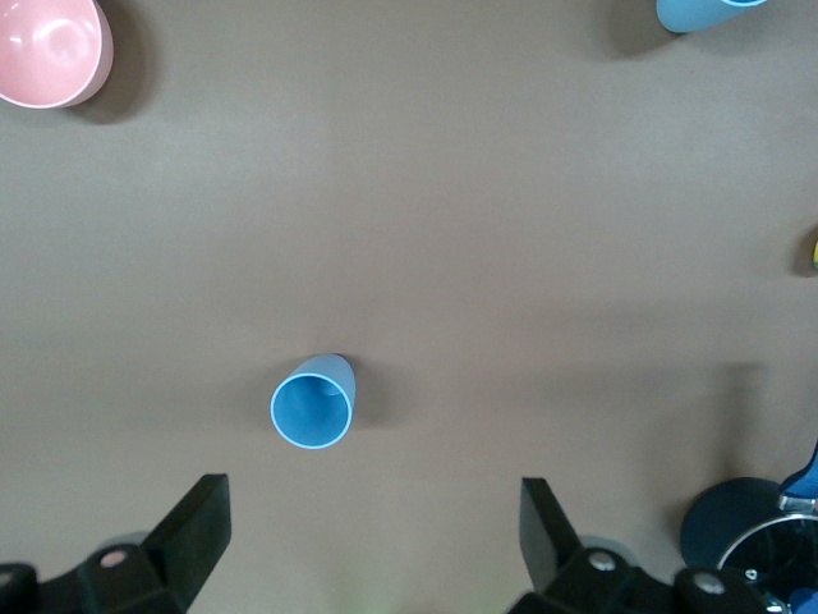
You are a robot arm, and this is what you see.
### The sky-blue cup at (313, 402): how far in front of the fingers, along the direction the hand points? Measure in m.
For the fingertips to be even with the sky-blue cup at (313, 402), the arm must advance 0.376 metres.

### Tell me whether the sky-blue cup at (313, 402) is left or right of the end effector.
Relative to the gripper, the sky-blue cup at (313, 402) is on the left.

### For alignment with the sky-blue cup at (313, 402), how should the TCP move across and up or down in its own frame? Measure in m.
Aligning the claw with the sky-blue cup at (313, 402) in the tool frame takes 0.094 metres to the left and 0.087 metres down.

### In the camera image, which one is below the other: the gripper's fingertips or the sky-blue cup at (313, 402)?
In the camera image, the gripper's fingertips are below the sky-blue cup at (313, 402).

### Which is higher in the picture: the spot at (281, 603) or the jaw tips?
The jaw tips are higher in the picture.

